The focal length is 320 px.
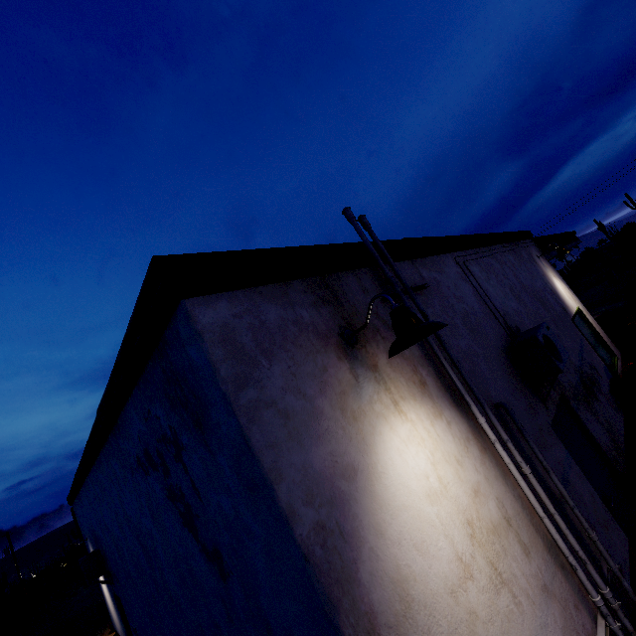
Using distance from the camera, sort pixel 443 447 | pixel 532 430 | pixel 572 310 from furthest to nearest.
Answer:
pixel 572 310, pixel 532 430, pixel 443 447

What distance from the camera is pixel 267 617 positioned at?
2004mm

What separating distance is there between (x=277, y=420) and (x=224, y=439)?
1.14 feet

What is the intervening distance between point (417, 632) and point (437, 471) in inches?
37.4

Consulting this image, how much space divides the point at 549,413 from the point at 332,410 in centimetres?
355

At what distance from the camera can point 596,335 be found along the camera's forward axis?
843 cm

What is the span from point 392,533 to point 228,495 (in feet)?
3.40

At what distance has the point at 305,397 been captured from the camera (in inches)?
80.5

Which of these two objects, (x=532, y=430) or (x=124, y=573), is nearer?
(x=532, y=430)

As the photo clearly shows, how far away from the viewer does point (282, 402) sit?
6.34ft

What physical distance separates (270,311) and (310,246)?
2.65 ft

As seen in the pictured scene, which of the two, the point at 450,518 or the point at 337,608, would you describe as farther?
the point at 450,518

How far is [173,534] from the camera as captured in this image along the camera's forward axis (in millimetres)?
3072

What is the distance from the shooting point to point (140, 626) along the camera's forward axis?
19.5 feet

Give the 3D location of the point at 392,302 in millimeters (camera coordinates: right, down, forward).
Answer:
(523, -109, 2248)

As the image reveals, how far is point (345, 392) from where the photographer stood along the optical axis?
7.44 feet

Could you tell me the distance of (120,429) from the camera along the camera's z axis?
3.63 metres

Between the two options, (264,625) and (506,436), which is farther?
(506,436)

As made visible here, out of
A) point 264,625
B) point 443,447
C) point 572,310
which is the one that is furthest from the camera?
point 572,310

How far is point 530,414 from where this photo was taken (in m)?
3.77

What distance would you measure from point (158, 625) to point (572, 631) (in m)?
5.27

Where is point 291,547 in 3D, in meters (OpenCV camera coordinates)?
(-0.13, 1.17, 1.62)

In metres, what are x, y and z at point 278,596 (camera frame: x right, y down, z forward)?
(-0.23, 1.61, 1.84)
